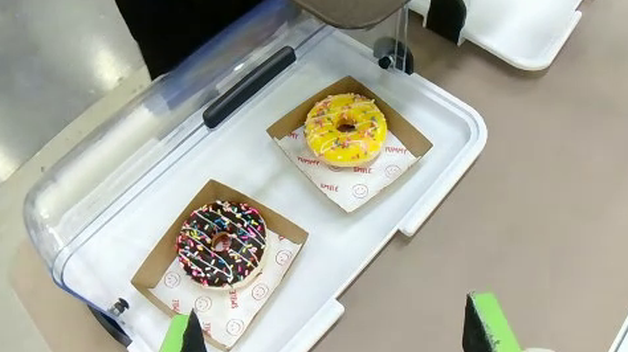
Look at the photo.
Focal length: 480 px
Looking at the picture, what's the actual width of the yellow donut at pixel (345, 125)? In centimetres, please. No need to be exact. 9 cm
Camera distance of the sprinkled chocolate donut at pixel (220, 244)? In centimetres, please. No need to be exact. Estimated at 47 cm.
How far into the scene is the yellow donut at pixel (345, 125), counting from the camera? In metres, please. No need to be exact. That's 0.55 m.
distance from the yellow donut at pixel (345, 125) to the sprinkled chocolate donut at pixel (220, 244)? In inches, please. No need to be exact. The distance is about 8 in.
